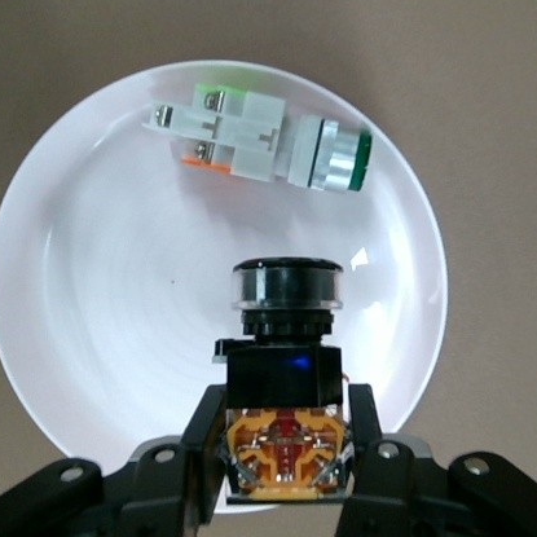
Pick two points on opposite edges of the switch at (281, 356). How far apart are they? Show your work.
Actual size ~ 6.8 cm
Opposite edges: (275, 258), (292, 501)
Size in the image = sqrt((292 - 275)**2 + (501 - 258)**2) = 244 px
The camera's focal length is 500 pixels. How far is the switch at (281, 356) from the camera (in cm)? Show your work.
Distance = focal length * actual size / size in the image = 500 * 6.8 / 244 = 13.9 cm
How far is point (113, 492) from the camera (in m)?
0.109
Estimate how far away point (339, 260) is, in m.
0.213
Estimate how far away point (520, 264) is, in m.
0.218
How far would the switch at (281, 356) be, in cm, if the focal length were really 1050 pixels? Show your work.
Distance = focal length * actual size / size in the image = 1050 * 6.8 / 244 = 29.3 cm
